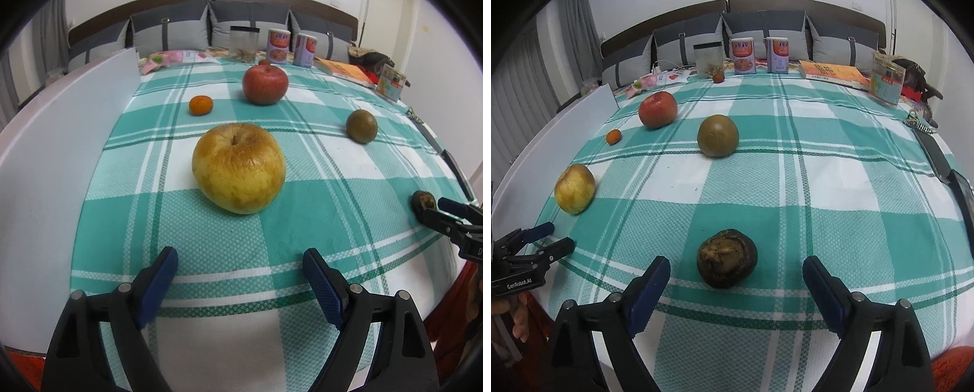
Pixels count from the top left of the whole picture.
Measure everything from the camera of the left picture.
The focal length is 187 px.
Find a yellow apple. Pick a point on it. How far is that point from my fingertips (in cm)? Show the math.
Where the fingertips would meet: pixel (238, 247), depth ≈ 13.1 cm
Yellow apple: pixel (238, 167), depth ≈ 10.5 cm
Forward = object depth − fingertip depth = 10.5 − 13.1 = -2.6 cm
Right of the fingertips ≈ 0.0 cm
Down from the fingertips ≈ -5.3 cm
Distance = √(forward² + right² + down²) = √((-2.6)² + 0.0² + (-5.3)²) = 5.9 cm
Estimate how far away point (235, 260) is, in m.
0.12
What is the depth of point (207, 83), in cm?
30.4
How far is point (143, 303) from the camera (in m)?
0.06
